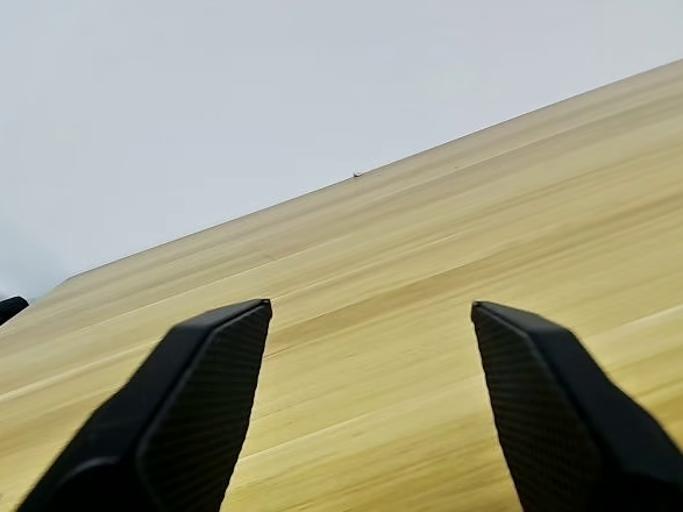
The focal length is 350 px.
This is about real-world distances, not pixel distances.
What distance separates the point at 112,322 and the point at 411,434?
44.1 centimetres

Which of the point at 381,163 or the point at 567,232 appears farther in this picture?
the point at 381,163

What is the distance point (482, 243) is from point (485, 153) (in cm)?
33.0

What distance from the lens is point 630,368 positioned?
0.17 meters

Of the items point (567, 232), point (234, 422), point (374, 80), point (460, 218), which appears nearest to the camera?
point (234, 422)

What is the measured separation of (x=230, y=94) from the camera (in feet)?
2.13

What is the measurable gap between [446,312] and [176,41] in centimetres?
63.1

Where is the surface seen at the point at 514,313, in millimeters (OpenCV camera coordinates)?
(42, 14, 82)

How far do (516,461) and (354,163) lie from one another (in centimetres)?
67.7

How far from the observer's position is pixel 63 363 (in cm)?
40.5

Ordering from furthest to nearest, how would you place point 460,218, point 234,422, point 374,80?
1. point 374,80
2. point 460,218
3. point 234,422

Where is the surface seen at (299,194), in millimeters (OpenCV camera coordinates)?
(-85, -124, 731)

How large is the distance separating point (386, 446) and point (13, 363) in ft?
1.70

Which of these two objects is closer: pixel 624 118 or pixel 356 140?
pixel 624 118

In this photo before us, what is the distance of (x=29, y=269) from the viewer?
772 mm

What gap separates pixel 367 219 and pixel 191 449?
45.9cm

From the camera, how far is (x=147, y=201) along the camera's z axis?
72.3 centimetres

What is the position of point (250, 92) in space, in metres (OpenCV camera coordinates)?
(-0.159, -0.288, 0.649)

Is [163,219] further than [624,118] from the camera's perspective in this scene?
Yes

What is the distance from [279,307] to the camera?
13.90 inches

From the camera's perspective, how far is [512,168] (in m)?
0.49

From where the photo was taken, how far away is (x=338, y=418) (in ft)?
0.66

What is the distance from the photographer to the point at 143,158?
0.69m
